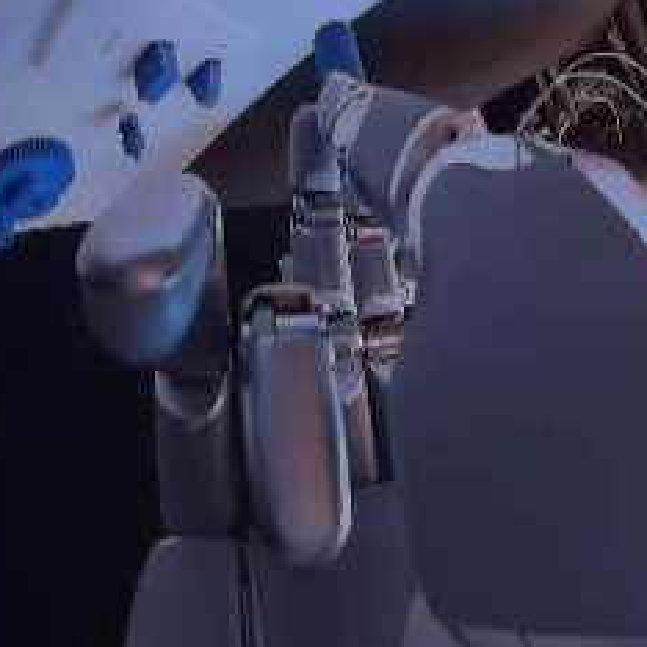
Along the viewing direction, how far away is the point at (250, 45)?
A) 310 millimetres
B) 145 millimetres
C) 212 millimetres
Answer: C) 212 millimetres
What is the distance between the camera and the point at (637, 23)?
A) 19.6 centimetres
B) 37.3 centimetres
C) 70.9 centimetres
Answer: B) 37.3 centimetres
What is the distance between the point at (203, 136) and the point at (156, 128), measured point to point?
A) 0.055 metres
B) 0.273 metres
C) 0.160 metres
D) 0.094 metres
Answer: A) 0.055 metres
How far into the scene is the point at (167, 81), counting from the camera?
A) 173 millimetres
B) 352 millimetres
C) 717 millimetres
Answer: A) 173 millimetres
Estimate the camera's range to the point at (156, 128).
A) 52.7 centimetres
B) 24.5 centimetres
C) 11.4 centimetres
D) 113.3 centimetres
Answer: B) 24.5 centimetres
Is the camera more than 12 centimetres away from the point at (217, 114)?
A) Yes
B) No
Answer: A) Yes
